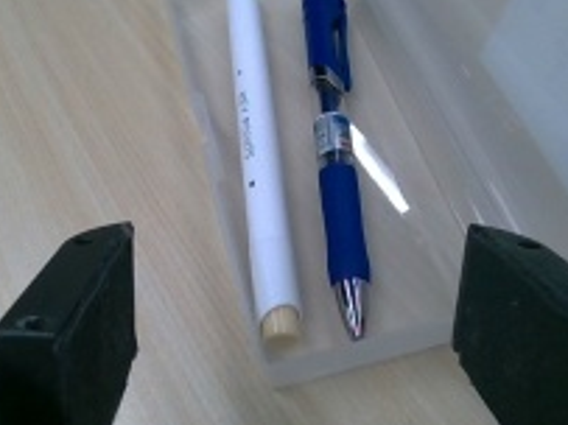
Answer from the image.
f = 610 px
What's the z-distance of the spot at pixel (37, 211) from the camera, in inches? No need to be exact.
8 inches

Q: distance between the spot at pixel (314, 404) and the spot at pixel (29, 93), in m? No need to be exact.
0.16 meters

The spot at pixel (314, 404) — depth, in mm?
162 millimeters

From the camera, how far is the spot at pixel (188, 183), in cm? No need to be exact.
20 centimeters

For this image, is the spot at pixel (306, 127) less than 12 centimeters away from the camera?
no

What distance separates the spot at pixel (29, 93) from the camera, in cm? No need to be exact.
23 centimeters

